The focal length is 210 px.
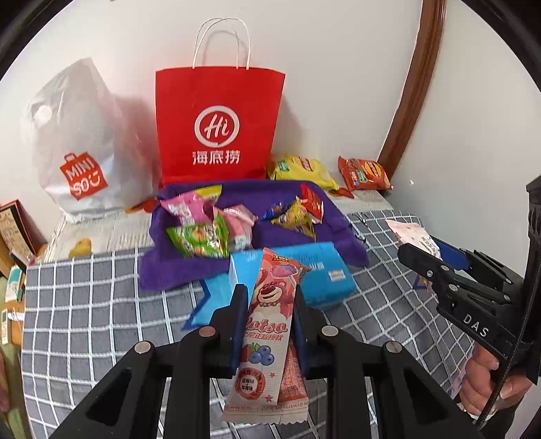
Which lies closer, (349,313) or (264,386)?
(264,386)

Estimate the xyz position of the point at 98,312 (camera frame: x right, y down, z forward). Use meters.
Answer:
(-0.243, 0.126, 0.206)

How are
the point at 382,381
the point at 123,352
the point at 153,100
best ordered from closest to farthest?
the point at 382,381 → the point at 123,352 → the point at 153,100

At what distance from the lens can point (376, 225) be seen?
45.9 cm

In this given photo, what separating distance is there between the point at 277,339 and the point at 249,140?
379 mm

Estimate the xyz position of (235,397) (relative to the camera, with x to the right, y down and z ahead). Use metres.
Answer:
(-0.014, 0.073, 0.064)

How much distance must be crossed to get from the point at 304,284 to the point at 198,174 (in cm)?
30.7

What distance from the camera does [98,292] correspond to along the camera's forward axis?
0.228 meters

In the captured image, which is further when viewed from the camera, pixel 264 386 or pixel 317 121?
pixel 317 121

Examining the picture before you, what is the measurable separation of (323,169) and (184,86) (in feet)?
1.323

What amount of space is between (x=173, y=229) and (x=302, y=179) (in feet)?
1.102

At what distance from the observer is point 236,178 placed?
0.446m

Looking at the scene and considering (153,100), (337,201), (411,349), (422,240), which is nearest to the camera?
(422,240)

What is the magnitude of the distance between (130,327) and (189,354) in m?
0.235

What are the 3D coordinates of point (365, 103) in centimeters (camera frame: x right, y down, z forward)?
(27.8, -34.8, 52.2)

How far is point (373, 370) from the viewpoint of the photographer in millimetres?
58

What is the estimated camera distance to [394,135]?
0.594 m

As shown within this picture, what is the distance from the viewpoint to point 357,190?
0.594 meters

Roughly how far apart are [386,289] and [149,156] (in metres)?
0.534

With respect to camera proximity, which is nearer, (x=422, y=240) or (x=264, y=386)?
(x=264, y=386)

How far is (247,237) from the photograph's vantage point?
301 mm

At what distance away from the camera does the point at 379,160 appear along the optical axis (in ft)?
2.225

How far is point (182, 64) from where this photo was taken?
32.8 cm
